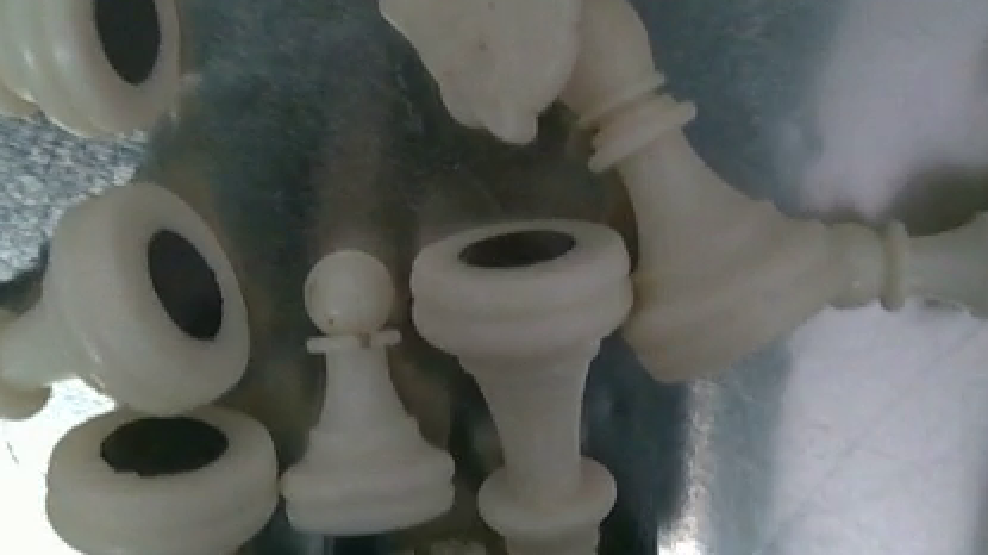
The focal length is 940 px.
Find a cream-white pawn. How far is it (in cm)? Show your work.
Location: (370, 477)
Edges: (369, 253), (369, 532)
Size in pixels = 532 - 253 = 279 px
Actual size ≈ 2.4 cm
Depth = focal length × actual size / size in pixels = 940 × 2.4 / 279 = 8.1 cm
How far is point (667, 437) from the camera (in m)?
0.095
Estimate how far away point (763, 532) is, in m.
0.098
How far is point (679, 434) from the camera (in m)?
0.095
